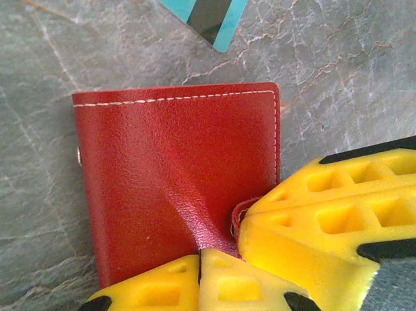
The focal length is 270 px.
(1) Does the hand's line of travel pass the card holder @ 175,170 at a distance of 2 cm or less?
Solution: No.
